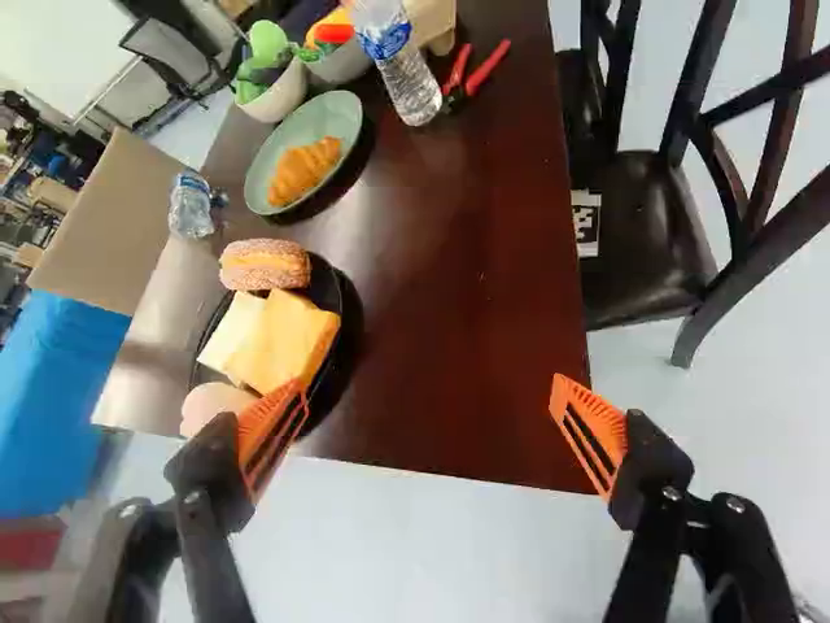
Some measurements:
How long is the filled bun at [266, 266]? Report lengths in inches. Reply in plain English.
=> Taking its longest dimension, the filled bun at [266, 266] measures about 4.6 inches.
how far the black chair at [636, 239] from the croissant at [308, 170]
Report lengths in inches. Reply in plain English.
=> Measured point to point, the black chair at [636, 239] and the croissant at [308, 170] are 22.0 inches apart.
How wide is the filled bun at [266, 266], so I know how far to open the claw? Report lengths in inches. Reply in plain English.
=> The physical width of the filled bun at [266, 266] comes out to 2.4 inches.
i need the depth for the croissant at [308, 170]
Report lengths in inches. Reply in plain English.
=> The range from the camera to the croissant at [308, 170] is 18.1 inches.
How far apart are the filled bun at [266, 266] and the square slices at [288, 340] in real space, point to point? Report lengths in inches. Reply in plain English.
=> The direct distance between the filled bun at [266, 266] and the square slices at [288, 340] works out to 3.9 inches.
